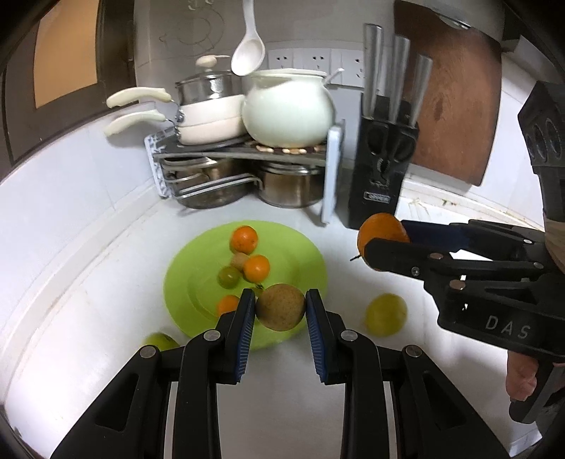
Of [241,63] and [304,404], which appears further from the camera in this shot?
[241,63]

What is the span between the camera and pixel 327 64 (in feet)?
1.133

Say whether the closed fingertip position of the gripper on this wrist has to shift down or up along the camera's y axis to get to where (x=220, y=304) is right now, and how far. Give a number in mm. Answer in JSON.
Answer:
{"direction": "down", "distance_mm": 37}

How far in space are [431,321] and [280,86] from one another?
14.92 inches

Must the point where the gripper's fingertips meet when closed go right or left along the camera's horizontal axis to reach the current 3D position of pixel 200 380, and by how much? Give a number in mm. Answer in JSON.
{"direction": "left", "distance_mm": 24}

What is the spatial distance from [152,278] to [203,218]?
16.4 cm

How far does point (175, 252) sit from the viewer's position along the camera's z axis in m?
0.339

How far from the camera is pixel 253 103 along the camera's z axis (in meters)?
0.277

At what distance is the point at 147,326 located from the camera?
0.230 meters

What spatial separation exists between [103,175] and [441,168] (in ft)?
2.364

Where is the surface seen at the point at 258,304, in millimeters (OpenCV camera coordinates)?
(-12, 36, 116)

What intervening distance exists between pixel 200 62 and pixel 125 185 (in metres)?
0.306

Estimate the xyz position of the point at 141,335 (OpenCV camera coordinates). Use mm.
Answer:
(-178, 123, 218)

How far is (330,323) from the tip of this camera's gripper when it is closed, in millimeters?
46

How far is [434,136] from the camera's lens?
0.334 metres

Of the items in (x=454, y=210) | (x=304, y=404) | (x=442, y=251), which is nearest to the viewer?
(x=442, y=251)

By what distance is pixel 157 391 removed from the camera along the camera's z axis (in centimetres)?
5.2

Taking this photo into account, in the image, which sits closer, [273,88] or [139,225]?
[273,88]

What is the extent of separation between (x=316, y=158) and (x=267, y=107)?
103 millimetres

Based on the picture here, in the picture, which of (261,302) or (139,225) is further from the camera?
(139,225)

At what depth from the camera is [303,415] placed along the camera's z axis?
157 millimetres

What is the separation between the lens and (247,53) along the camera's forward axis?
297 millimetres

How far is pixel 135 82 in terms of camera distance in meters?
0.342

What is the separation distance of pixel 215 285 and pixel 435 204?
20.56 inches

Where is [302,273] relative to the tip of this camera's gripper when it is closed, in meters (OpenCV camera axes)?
(0.030, 0.010, 0.154)

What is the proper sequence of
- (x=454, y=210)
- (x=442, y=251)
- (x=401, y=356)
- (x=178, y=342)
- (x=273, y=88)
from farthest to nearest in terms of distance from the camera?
(x=454, y=210) → (x=273, y=88) → (x=178, y=342) → (x=442, y=251) → (x=401, y=356)

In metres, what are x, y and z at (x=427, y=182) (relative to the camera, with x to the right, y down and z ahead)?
(0.361, -0.141, 0.431)
